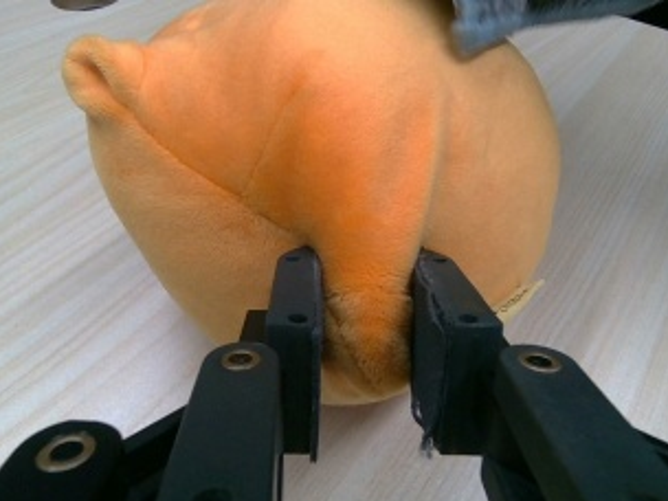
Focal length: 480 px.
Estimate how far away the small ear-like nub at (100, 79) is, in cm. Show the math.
Physical span: about 1.6 cm
Opposite edges: (94, 117), (108, 39)
Apparent span = sqrt((108 - 94)^2 + (117 - 39)^2) = 79 px
Depth = focal length * physical span / apparent span = 480 * 1.6 / 79 = 9.7 cm
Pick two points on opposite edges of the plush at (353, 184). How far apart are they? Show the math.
Physical span: about 11.7 cm
Opposite edges: (137, 244), (554, 129)
Apparent span = sqrt((554 - 137)^2 + (244 - 129)^2) = 433 px
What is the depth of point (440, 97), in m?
0.114
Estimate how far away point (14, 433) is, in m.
0.149
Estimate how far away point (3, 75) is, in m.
0.279
